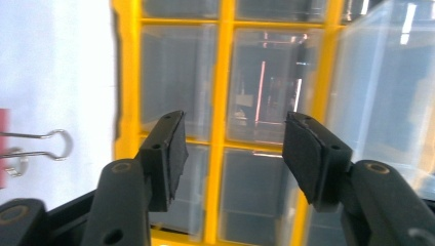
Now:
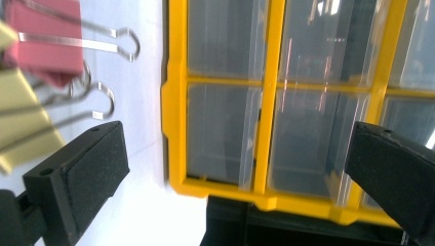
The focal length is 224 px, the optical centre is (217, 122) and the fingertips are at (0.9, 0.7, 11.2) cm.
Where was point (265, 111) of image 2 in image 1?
[212, 168]
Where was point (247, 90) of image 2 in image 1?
[196, 149]
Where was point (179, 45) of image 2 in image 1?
[131, 105]
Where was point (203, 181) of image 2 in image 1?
[158, 230]
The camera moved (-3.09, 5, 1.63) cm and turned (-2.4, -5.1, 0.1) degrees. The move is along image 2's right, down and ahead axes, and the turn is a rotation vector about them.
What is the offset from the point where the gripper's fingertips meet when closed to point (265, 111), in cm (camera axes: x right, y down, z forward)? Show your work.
Match in image 1: (212, 168)
Lens distortion: small
Without the rotation = (212, 168) rotated by (2.4, 5.1, -0.1) degrees = (232, 158)
Disparity in y = 158 - 111 = 47 px
Pixels from centre = 158 - 122 = 36 px
Depth = (focal length · move down - pixels from centre · move ahead) / disparity = (224 · 5 - 36 · 1.63) / 47 = (1120 - 58.68) / 47 = 1061.32 / 47 = 22.6 cm
Right of the camera = (x - centre x) · depth / focal length = (265 - 217) · 22.6 / 224 = 4.8 cm
Down from the camera = (y - centre y) · depth / focal length = (111 - 122) · 22.6 / 224 = -1.1 cm
From the fingertips = (right, down, depth) - fingertips = (4.8, -1.1, 22.6) - (0.9, 0.7, 11.2) = (3.9, -1.8, 11.4) cm
Between the fingers? no
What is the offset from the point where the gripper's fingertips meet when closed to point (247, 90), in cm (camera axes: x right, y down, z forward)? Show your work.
Match in image 1: (196, 149)
Lens distortion: small
Without the rotation = (196, 149) rotated by (2.4, 5.1, -0.1) degrees = (216, 139)
Disparity in y = 139 - 90 = 49 px
Pixels from centre = 139 - 122 = 17 px
Depth = (focal length · move down - pixels from centre · move ahead) / disparity = (224 · 5 - 17 · 1.63) / 49 = (1120 - 27.71) / 49 = 1092.29 / 49 = 22.3 cm
Right of the camera = (x - centre x) · depth / focal length = (247 - 217) · 22.3 / 224 = 3.0 cm
Down from the camera = (y - centre y) · depth / focal length = (90 - 122) · 22.3 / 224 = -3.2 cm
From the fingertips = (right, down, depth) - fingertips = (3.0, -3.2, 22.3) - (0.9, 0.7, 11.2) = (2.1, -3.9, 11.1) cm
Between the fingers? no
